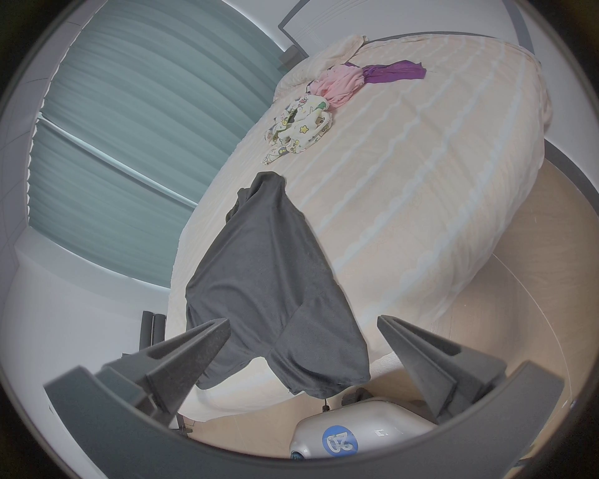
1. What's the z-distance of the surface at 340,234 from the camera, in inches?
I'd say 9.4 inches.
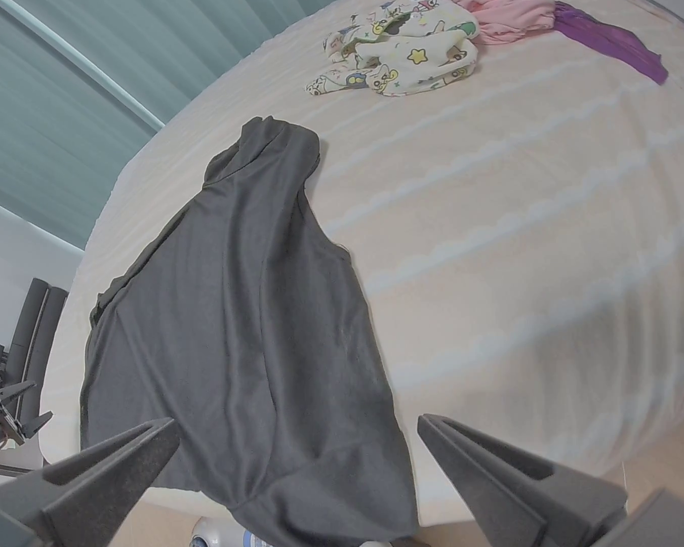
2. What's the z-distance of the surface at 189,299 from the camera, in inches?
I'd say 11.7 inches.
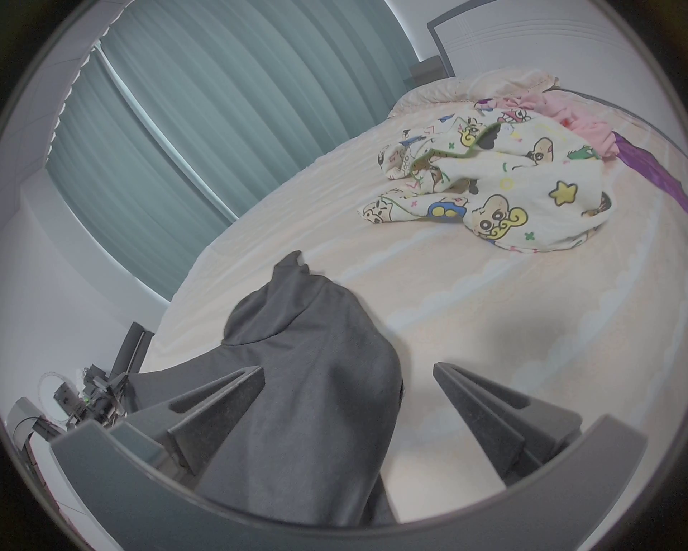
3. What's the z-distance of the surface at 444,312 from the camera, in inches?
I'd say 4.9 inches.
